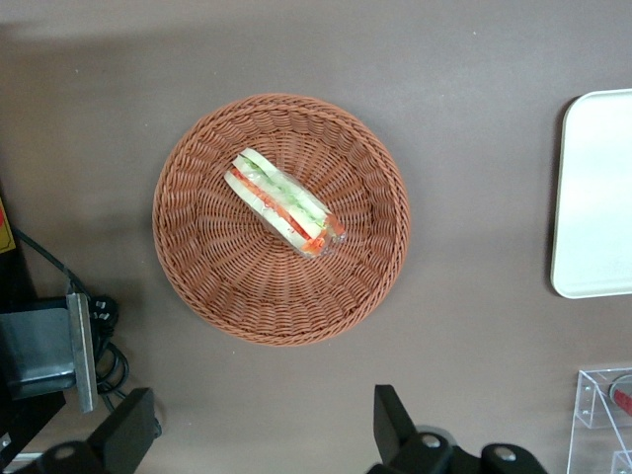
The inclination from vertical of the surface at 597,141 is 88 degrees.
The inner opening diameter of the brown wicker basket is 0.271 m.
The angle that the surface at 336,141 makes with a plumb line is 28 degrees.
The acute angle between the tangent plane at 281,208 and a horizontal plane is 40 degrees.
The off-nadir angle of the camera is 13 degrees.
